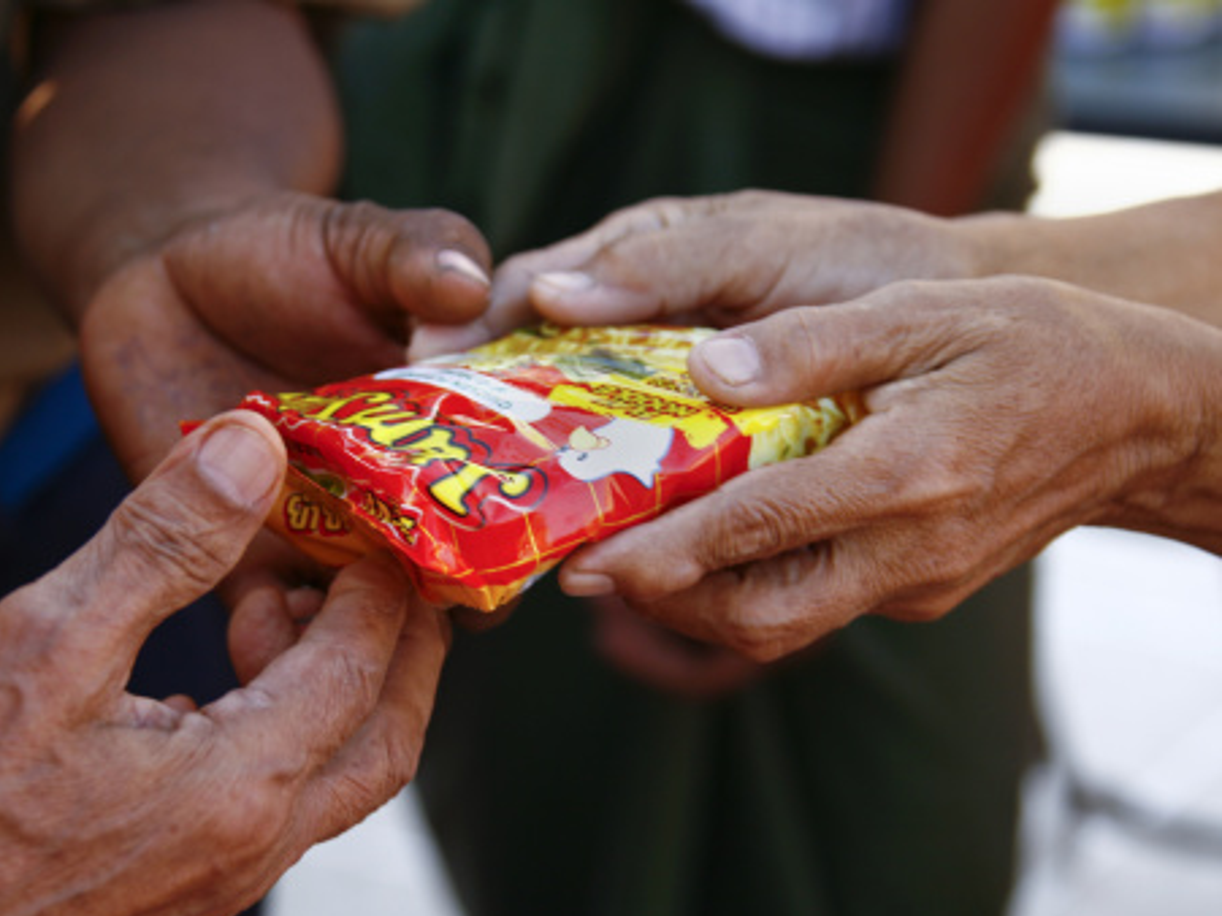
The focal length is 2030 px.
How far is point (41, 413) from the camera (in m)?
0.523
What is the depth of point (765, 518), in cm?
38.8
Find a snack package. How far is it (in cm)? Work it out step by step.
Location: (518, 456)
Endpoints: (280, 494), (854, 402)
Apparent size = √((854 − 280)² + (494 − 402)²) = 581 px
True size ≈ 11.0 cm
Distance = focal length × true size ÷ apparent size = 2030 × 11.0 ÷ 581 = 38.4 cm
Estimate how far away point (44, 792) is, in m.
0.338
